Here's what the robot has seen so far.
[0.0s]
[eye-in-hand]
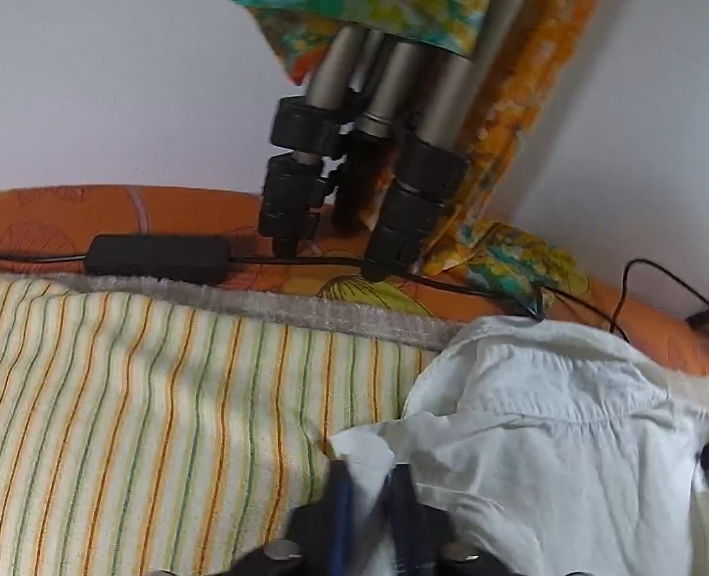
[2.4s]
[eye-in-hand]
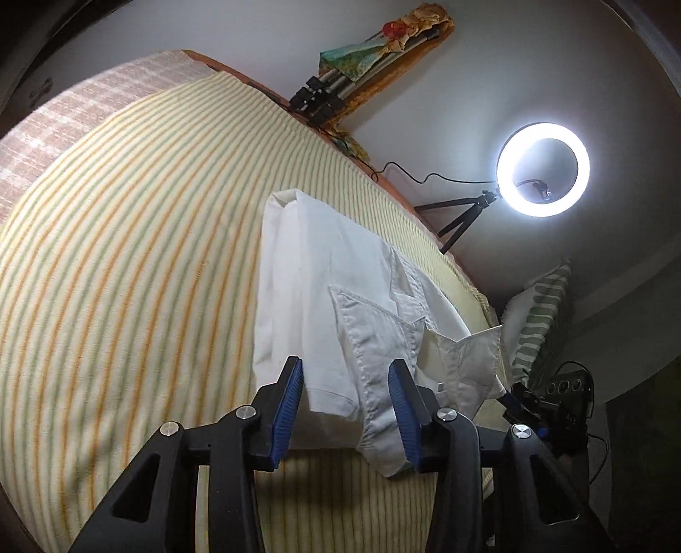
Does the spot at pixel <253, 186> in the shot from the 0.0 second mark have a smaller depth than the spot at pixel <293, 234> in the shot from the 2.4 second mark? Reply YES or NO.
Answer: NO
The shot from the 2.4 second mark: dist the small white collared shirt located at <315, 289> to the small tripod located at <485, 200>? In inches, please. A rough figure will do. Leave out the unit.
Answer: 23
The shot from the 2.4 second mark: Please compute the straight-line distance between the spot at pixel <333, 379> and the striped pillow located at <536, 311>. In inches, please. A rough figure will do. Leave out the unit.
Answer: 41
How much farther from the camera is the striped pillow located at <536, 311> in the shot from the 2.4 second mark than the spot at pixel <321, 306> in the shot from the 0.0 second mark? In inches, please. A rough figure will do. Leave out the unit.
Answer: 25
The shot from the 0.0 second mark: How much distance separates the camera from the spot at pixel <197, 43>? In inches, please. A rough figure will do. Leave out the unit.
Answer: 7
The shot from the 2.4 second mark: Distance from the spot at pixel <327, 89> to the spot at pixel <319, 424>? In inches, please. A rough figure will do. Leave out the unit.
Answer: 19
